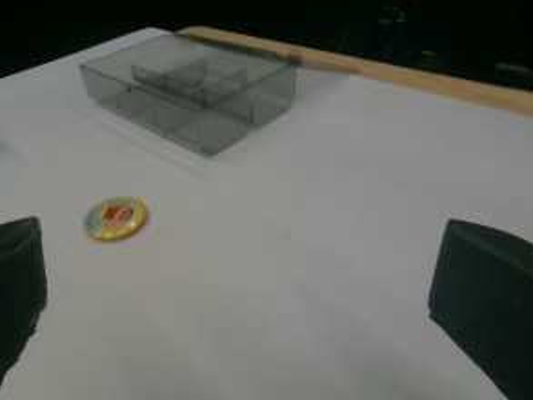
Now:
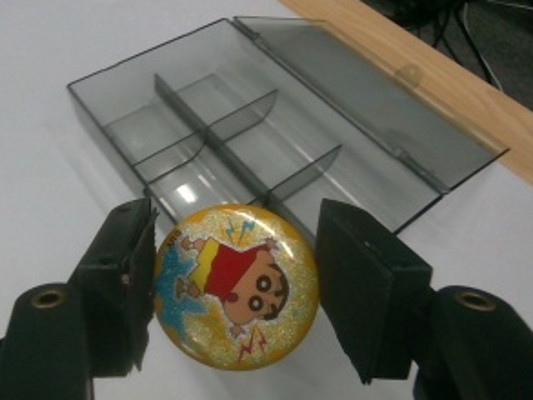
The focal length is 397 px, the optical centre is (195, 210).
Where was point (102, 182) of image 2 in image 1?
[107, 120]
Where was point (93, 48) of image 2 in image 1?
hidden
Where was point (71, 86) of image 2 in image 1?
[84, 65]
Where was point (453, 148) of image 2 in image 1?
[325, 74]
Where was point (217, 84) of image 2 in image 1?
[173, 72]
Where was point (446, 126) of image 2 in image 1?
[320, 68]
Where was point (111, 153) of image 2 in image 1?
[110, 108]
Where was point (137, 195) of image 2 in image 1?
[128, 119]
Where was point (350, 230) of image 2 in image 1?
on the gripper
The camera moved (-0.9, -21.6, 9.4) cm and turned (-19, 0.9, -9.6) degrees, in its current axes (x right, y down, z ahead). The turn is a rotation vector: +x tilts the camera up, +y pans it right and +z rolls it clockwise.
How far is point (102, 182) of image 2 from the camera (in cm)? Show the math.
Match in image 1: (107, 120)
Lens distortion: small
Corrected for the turn = (107, 120) rotated by (19, -0.9, 9.6) degrees = (117, -53)
Disparity in y = -53 - 182 = -235 px
Pixels from centre = -53 - 210 = -263 px
Depth = (focal length * move down - pixels from centre * move ahead) / disparity = (397 * (-21.6) - (-263) * 9.4) / (-235) = (-8575.2 - (-2472.2)) / (-235) = -6103 / (-235) = 26.0 cm
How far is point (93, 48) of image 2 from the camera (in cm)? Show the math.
Match in image 1: hidden, so can't triangulate
Depth ≈ 32.4 cm
